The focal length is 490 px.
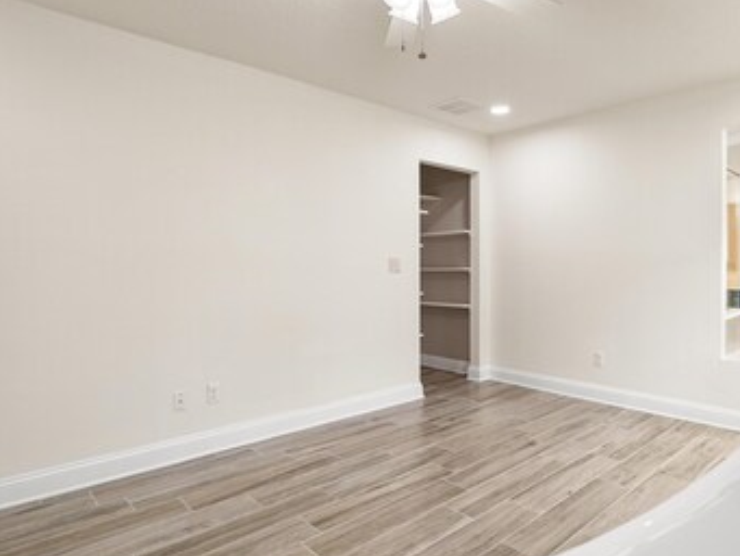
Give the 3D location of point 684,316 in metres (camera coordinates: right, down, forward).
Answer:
(2.37, 0.28, 3.36)

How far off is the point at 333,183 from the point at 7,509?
2.51m

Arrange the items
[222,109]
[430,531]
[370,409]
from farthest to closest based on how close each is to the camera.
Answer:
[370,409] > [222,109] > [430,531]

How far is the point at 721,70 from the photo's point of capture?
9.39ft

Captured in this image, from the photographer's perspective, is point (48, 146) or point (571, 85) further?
point (571, 85)

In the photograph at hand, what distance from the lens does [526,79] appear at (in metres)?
3.24

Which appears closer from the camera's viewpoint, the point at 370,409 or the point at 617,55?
the point at 617,55

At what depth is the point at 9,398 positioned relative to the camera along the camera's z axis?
274cm

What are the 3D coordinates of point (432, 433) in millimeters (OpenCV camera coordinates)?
(477, 1037, 3398)

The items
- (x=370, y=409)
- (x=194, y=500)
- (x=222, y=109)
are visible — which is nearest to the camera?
(x=194, y=500)

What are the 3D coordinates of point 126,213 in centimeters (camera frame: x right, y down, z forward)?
(-131, -38, 300)

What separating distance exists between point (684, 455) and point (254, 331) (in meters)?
2.80

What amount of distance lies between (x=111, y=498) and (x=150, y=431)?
0.41 meters

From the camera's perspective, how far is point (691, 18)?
7.36 ft

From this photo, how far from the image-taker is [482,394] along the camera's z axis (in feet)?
14.2

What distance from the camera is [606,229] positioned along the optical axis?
384 cm

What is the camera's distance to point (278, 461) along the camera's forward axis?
10.1 ft

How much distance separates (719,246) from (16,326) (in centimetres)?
422

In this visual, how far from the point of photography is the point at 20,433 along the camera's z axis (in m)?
2.76

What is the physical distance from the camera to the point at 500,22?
2.46 meters

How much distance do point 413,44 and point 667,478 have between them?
2.82 metres

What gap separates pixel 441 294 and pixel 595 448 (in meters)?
2.68

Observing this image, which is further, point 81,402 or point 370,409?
point 370,409
